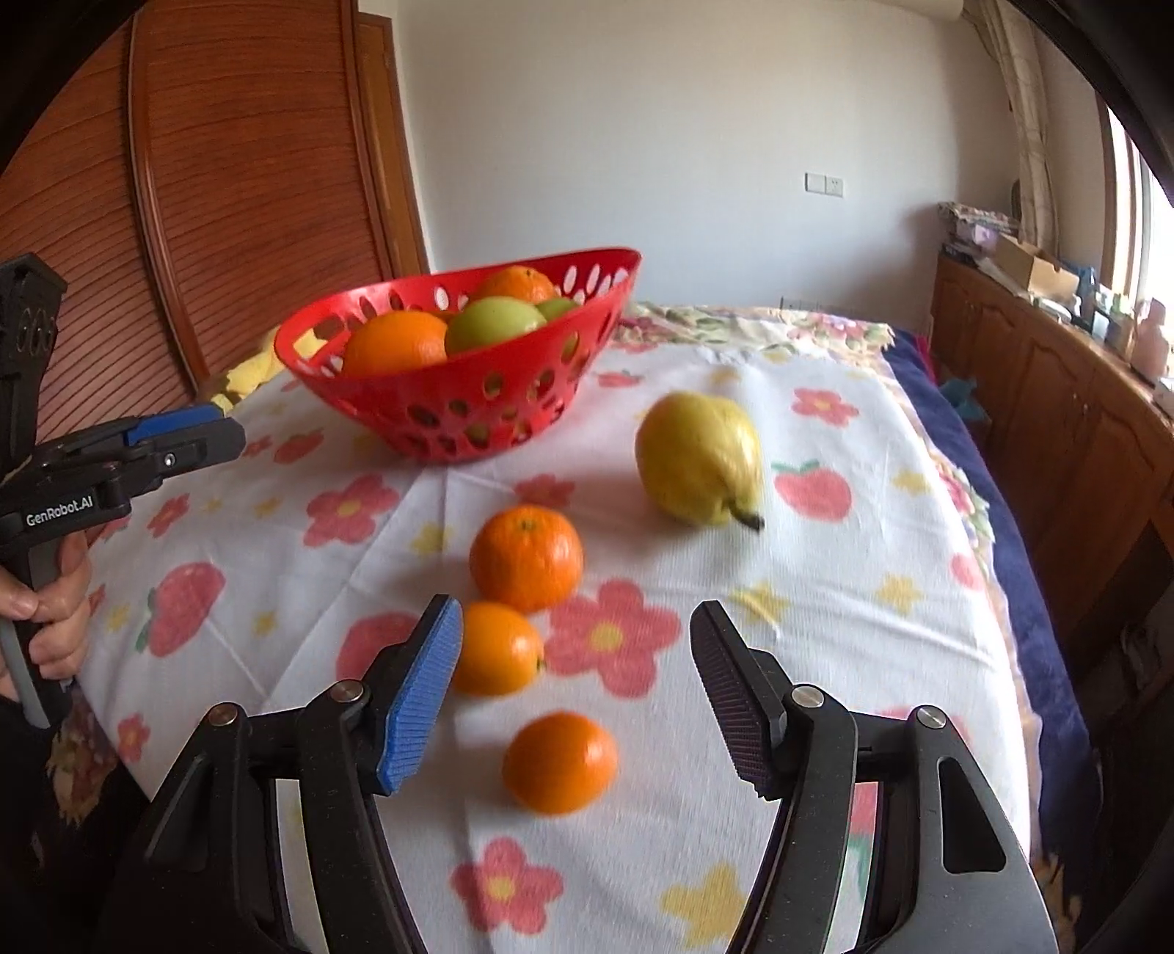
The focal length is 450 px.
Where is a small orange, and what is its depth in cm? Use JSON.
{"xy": [560, 764], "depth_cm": 11.0}
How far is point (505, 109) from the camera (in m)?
1.511
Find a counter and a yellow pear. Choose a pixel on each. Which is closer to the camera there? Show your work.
Counter: pixel (844, 624), depth ≈ 15.9 cm
Yellow pear: pixel (698, 459), depth ≈ 18.5 cm
Compare the depths: 15.9 < 18.5
Answer: counter
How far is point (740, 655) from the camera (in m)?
0.085
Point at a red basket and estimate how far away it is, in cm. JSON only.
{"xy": [470, 375], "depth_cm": 19.3}
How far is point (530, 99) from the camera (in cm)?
145.7
